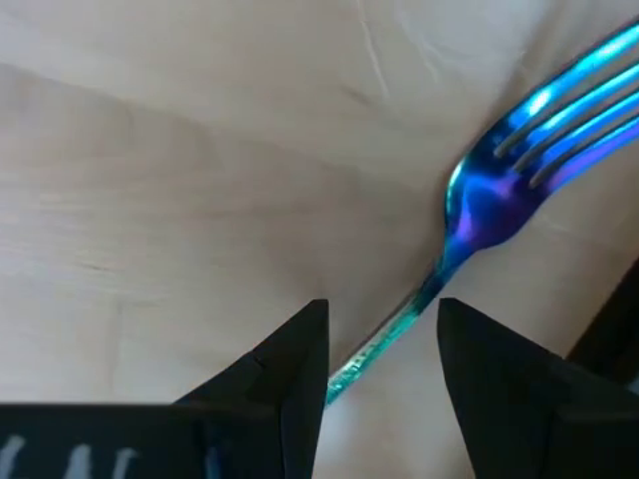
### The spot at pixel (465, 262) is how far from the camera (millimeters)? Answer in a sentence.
In camera coordinates, the spot at pixel (465, 262) has a depth of 108 mm.

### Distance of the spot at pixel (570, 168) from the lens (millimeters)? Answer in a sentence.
The picture puts the spot at pixel (570, 168) at a depth of 95 mm.

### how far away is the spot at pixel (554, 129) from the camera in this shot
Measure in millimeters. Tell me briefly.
The depth of the spot at pixel (554, 129) is 90 mm.

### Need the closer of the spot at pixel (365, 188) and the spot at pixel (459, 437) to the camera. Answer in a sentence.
Comparing the spot at pixel (365, 188) with the spot at pixel (459, 437), the nearer to the camera is the spot at pixel (365, 188).

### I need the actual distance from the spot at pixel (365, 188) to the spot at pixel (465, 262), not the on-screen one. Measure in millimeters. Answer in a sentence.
Measured in 3D, the distance from the spot at pixel (365, 188) to the spot at pixel (465, 262) is 34 mm.

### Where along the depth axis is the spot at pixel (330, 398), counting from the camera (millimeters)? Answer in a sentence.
The distance from the camera to the spot at pixel (330, 398) is 128 mm.

